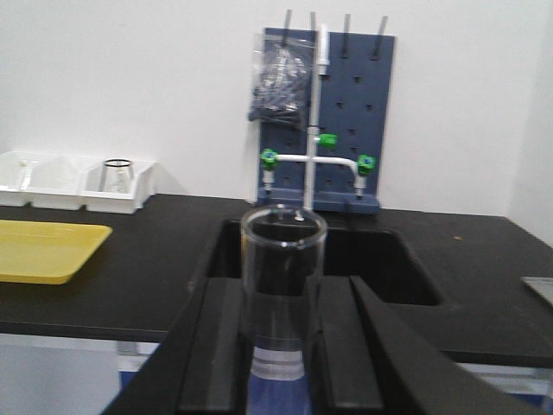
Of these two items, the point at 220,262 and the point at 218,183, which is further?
the point at 218,183

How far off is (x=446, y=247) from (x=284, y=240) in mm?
1162

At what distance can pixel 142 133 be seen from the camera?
139.5 centimetres

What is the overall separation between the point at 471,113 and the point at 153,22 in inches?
40.43

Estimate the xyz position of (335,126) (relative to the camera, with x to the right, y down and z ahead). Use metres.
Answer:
(0.189, -0.216, 1.354)

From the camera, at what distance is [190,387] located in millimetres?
77

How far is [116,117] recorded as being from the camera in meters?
1.380

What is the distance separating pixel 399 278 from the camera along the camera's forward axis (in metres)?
1.166

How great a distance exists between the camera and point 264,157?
1.056 m

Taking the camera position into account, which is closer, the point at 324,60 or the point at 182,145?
the point at 324,60

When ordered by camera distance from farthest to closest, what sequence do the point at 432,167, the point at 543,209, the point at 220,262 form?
the point at 432,167
the point at 543,209
the point at 220,262

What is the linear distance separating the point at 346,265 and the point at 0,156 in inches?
44.77

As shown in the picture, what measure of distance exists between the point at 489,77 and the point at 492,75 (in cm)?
1.1

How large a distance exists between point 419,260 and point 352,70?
0.605m

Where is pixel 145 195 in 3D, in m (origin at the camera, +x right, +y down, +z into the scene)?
(-0.411, 0.004, 1.346)

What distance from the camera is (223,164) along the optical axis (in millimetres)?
1428

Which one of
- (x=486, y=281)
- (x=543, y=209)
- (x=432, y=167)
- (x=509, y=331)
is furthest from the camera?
(x=432, y=167)

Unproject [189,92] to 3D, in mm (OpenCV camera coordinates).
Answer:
(-274, -325, 1356)

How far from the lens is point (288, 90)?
1.280m

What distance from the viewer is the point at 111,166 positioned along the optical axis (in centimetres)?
128.3

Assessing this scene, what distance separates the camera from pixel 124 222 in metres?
1.187

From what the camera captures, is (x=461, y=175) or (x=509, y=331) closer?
(x=509, y=331)

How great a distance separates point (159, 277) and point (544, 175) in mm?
1117
